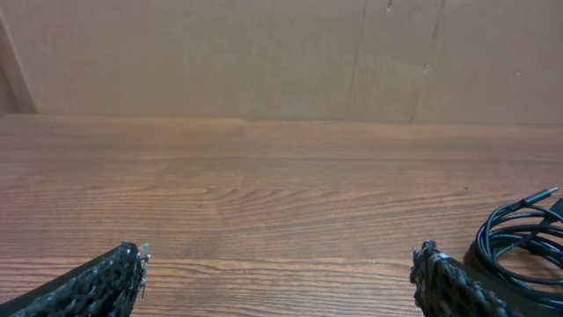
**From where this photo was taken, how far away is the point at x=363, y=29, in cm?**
53.9 cm

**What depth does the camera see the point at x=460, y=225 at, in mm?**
349 mm

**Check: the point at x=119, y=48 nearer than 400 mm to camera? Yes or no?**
no

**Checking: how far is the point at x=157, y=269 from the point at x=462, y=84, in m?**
0.647 m

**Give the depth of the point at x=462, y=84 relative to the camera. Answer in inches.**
23.4 in

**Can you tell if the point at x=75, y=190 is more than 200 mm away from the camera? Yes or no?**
yes

